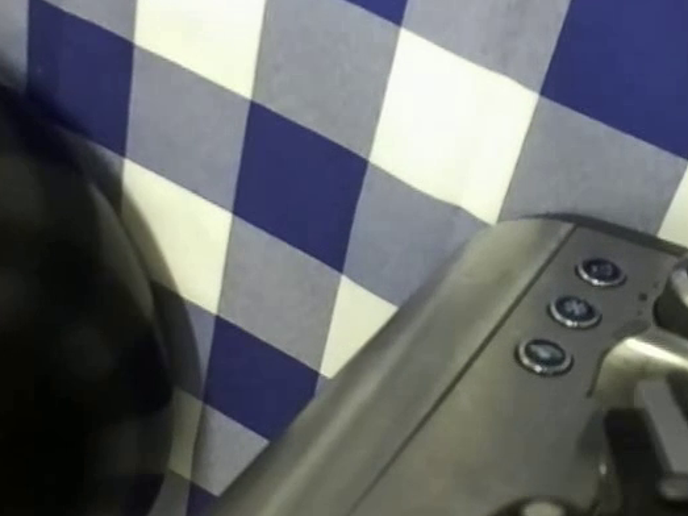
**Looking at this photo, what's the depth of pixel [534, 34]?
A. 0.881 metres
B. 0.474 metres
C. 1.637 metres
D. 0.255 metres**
D

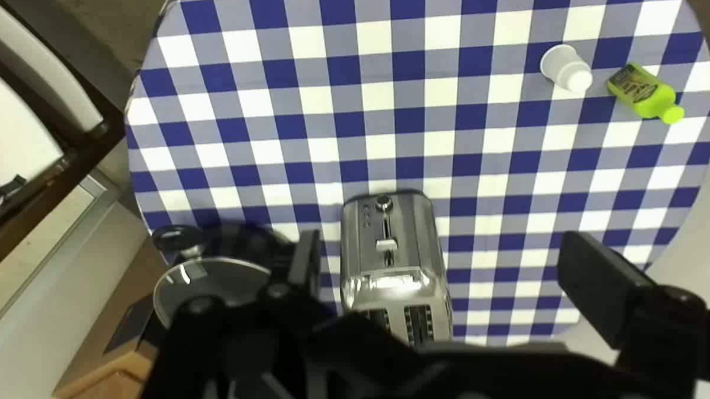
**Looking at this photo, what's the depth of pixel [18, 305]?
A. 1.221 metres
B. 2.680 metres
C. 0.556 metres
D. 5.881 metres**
A

